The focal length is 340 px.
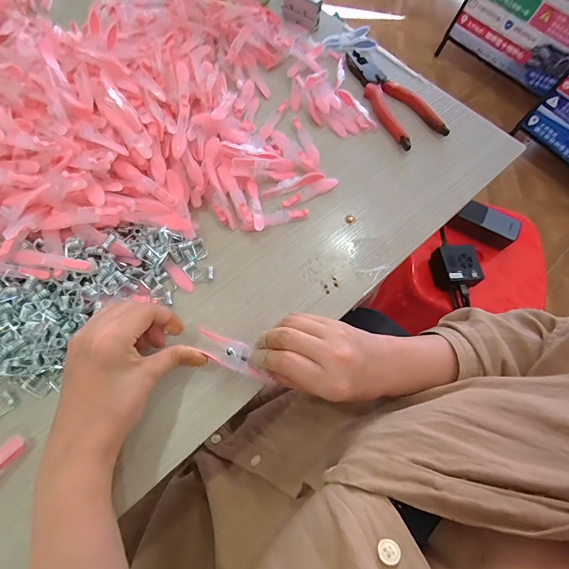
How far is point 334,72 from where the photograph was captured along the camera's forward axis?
17.82 inches

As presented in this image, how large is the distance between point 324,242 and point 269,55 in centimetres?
28.7

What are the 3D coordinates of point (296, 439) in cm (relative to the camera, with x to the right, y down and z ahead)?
(1.2, 15.9, 34.7)

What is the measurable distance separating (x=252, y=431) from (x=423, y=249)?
51.6 centimetres

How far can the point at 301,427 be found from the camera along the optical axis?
0.357 metres

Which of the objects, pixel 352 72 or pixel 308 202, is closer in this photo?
pixel 308 202

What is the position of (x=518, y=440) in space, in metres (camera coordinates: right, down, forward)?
(0.138, 0.092, 0.199)

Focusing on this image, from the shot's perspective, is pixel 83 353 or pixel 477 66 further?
pixel 477 66

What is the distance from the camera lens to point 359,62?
0.460 meters

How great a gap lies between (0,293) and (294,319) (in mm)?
261

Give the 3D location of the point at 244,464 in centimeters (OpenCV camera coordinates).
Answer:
(-4.1, 18.7, 35.1)

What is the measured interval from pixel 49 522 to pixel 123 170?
0.994 feet

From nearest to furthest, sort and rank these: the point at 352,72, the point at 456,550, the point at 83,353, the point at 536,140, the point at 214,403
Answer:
1. the point at 456,550
2. the point at 83,353
3. the point at 214,403
4. the point at 352,72
5. the point at 536,140

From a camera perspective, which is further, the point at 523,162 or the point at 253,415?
the point at 523,162

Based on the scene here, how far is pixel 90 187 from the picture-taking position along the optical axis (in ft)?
1.056

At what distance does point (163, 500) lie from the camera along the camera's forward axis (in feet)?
1.187

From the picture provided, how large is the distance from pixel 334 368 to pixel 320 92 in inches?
13.97

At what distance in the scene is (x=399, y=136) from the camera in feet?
1.315

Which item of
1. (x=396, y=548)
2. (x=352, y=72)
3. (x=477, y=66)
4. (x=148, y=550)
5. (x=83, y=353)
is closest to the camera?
(x=396, y=548)

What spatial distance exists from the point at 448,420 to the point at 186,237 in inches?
10.93

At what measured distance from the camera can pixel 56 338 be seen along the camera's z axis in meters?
0.296

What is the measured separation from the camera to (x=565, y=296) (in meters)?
1.214

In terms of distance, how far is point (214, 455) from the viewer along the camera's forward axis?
37.7 cm
